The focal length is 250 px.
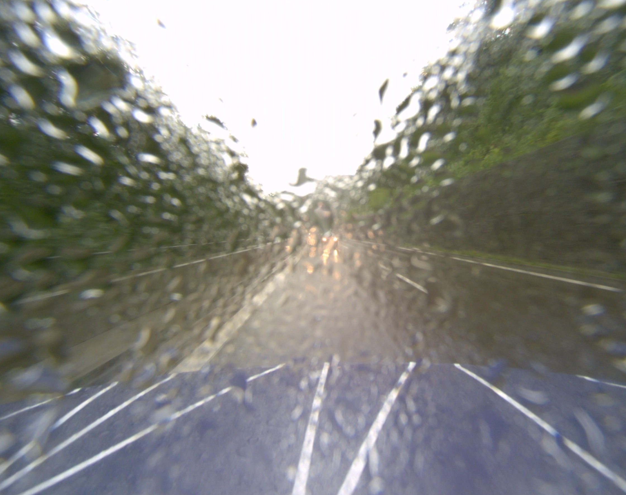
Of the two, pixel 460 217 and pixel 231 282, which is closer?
pixel 231 282

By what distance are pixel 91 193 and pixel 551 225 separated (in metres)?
24.5

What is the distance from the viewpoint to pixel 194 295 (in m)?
6.30

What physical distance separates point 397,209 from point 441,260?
18817mm

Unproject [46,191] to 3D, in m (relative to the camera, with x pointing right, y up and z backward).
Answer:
(-15.05, 3.21, -15.21)

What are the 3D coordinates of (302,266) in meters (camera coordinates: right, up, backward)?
(-0.40, -0.81, -11.11)

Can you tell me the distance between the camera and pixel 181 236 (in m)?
15.2

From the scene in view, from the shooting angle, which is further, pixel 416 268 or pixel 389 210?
pixel 389 210

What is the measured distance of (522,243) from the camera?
9.96m

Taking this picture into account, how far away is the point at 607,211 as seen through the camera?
23.2 ft

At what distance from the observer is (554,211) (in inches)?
347

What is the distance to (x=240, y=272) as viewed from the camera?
31.5 ft

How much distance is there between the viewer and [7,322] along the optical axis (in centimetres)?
271

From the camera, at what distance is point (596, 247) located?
23.2 ft

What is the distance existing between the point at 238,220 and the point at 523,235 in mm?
21924

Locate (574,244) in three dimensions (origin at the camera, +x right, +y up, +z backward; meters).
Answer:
(8.62, 0.10, -7.84)

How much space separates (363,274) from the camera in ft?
31.2

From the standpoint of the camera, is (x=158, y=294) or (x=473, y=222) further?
(x=473, y=222)

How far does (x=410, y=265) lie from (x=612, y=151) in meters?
7.41

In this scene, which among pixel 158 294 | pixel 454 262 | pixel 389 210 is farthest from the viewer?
pixel 389 210

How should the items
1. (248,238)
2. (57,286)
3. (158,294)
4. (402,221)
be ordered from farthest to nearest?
(402,221)
(248,238)
(57,286)
(158,294)

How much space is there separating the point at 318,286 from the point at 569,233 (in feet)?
28.3

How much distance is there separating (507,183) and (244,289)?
13.2 metres
